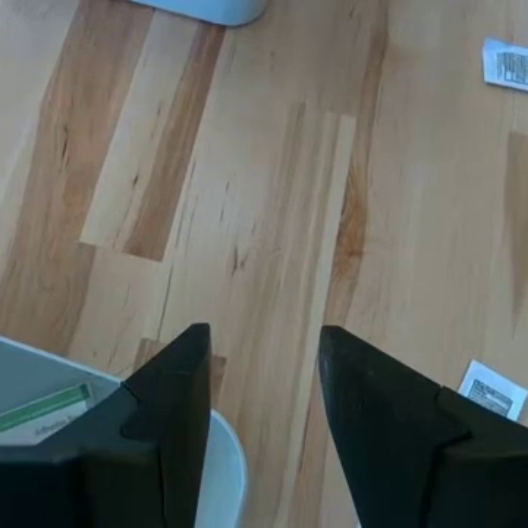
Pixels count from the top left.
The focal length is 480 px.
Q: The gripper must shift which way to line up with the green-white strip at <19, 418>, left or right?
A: left
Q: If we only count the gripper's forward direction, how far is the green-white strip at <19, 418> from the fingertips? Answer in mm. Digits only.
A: 85
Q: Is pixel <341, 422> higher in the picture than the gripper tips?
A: no
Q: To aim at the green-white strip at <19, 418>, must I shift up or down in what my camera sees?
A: down
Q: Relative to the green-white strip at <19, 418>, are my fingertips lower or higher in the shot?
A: higher
